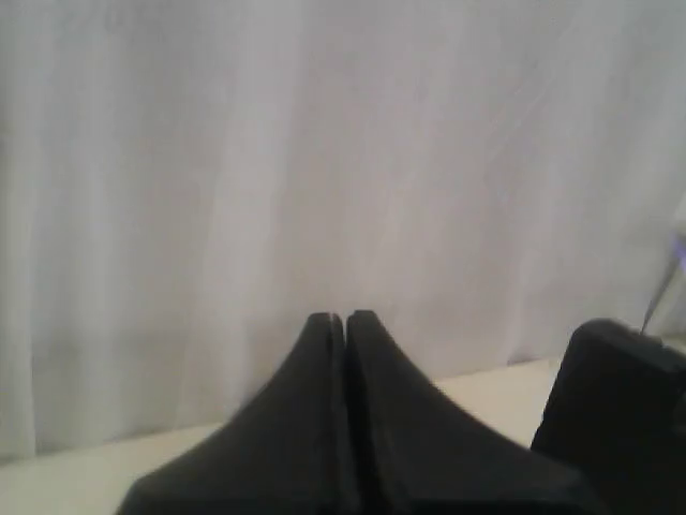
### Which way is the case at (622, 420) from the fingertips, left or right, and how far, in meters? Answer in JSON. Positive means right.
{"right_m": 0.22}

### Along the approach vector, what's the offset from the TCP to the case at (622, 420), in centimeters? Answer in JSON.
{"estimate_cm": 24}

